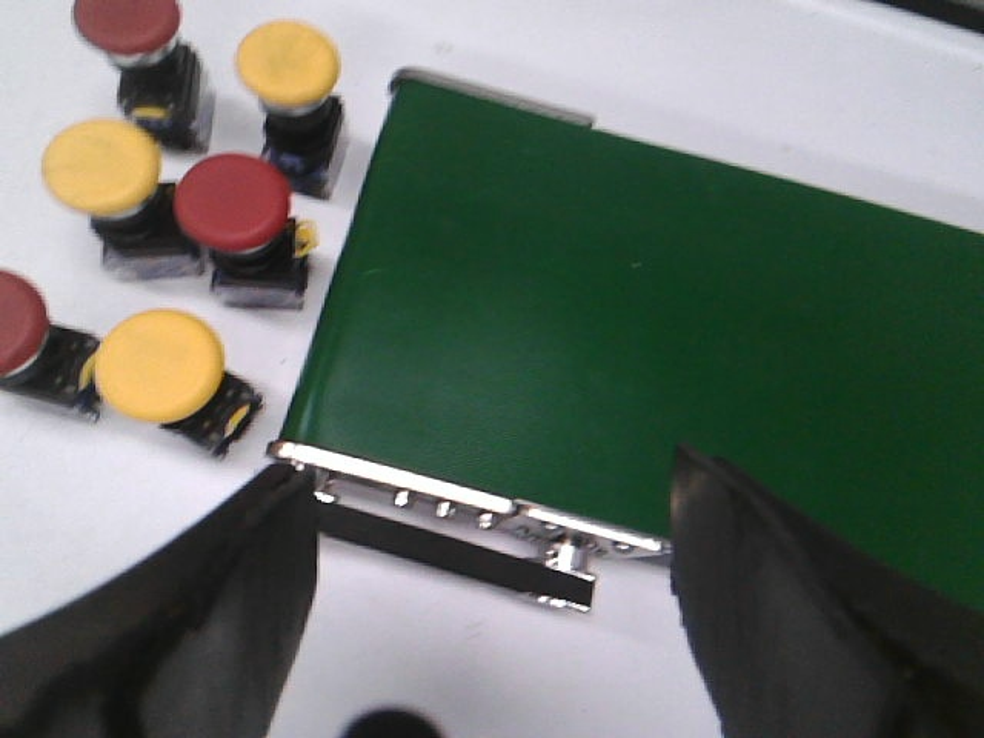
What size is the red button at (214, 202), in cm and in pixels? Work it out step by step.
Real size ~ 3.8 cm
Edge pixels: (174, 202), (289, 202)
Size in the image = 289 - 174 = 115 px
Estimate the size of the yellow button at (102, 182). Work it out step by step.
Real size ~ 3.5 cm
Edge pixels: (102, 120), (102, 216)
Size in the image = 216 - 120 = 96 px
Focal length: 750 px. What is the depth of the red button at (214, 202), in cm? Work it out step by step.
Depth = focal length * real size / size in the image = 750 * 3.8 / 115 = 24.8 cm
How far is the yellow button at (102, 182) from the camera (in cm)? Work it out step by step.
Depth = focal length * real size / size in the image = 750 * 3.5 / 96 = 27.3 cm
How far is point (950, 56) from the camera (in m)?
0.419
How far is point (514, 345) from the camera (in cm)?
26.2
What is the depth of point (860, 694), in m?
0.070
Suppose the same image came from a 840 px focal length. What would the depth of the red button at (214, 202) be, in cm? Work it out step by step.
Depth = focal length * real size / size in the image = 840 * 3.8 / 115 = 27.8 cm
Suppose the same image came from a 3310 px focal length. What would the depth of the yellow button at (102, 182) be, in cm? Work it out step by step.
Depth = focal length * real size / size in the image = 3310 * 3.5 / 96 = 120.7 cm
